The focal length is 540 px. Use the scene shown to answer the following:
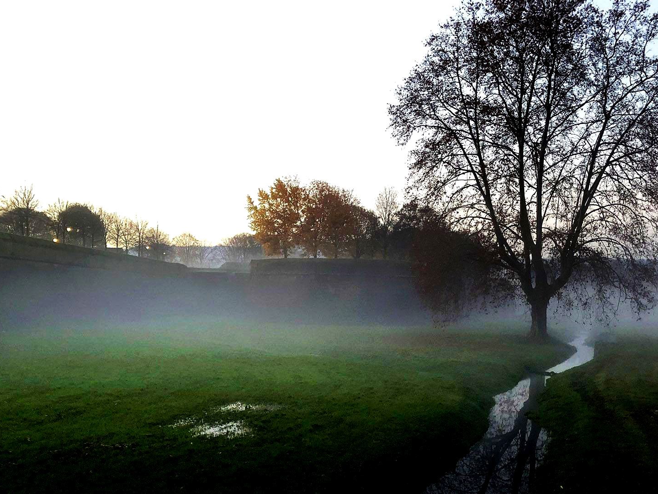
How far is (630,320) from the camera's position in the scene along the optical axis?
44245 millimetres

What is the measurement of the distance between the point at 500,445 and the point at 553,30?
1700 cm

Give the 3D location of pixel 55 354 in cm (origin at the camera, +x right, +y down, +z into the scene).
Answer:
(-878, 345, 1764)

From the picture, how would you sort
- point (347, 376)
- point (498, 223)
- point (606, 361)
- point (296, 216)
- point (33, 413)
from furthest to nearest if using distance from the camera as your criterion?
point (296, 216) > point (498, 223) > point (606, 361) > point (347, 376) > point (33, 413)

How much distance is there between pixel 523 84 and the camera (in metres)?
21.6

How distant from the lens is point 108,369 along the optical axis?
1480 cm

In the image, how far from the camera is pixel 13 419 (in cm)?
967

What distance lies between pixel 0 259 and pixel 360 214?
38986 millimetres

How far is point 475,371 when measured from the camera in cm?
1671

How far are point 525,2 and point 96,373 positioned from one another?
20.4 meters

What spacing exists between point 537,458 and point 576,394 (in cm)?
453

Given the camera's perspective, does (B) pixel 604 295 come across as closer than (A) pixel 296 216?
Yes

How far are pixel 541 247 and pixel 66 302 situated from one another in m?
26.0

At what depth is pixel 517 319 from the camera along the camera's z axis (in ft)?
156

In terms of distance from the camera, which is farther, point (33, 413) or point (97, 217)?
point (97, 217)

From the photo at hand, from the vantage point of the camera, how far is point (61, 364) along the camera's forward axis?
1543 centimetres

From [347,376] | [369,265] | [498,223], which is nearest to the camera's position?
[347,376]

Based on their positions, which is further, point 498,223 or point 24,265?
point 24,265

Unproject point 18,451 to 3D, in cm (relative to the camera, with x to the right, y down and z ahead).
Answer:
(-460, 302, 815)

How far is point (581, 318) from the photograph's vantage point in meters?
47.3

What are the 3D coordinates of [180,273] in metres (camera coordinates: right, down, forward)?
(-12.83, 2.28, 46.98)

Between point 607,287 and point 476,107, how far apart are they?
9.41 m

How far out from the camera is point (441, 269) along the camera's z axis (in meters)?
22.6
